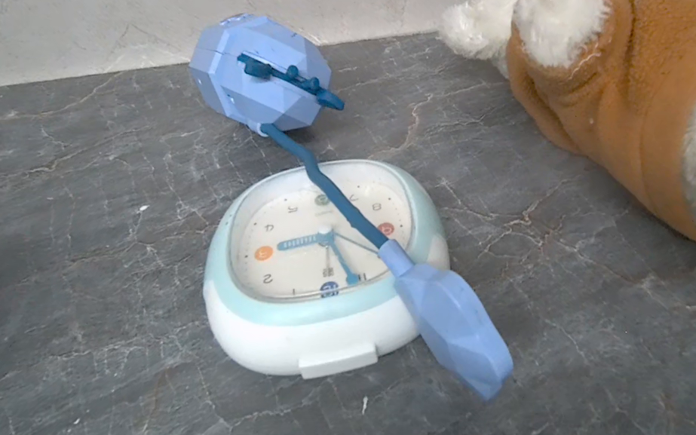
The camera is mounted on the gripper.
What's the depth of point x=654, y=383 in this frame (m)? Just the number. 0.189
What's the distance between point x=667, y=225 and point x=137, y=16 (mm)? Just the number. 418
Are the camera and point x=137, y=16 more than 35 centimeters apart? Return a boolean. True
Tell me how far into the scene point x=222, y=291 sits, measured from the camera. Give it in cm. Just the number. 21.7
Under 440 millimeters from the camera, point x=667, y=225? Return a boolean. True
